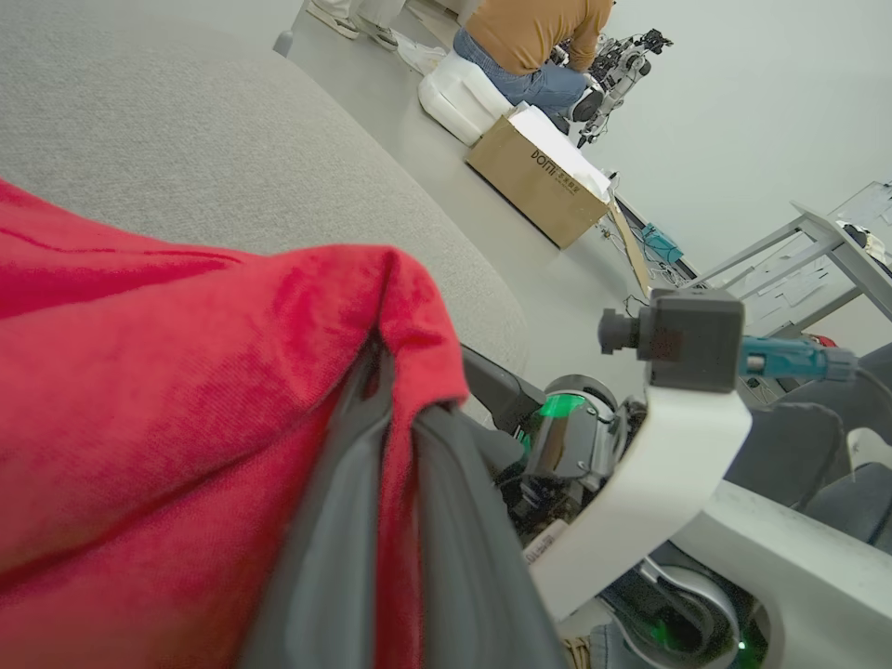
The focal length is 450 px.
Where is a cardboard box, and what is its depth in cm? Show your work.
Location: (516, 165)
Endpoints: (492, 128), (595, 223)
Apparent span = sqrt((595 - 492)**2 + (223 - 128)**2) = 140 px
Physical span ~ 57.7 cm
Distance = focal length * physical span / apparent span = 450 * 57.7 / 140 = 185.5 cm
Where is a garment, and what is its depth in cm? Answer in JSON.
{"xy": [516, 29], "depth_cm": 194.0}
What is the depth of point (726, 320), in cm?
13.5
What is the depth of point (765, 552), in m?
0.137
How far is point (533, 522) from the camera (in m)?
0.148
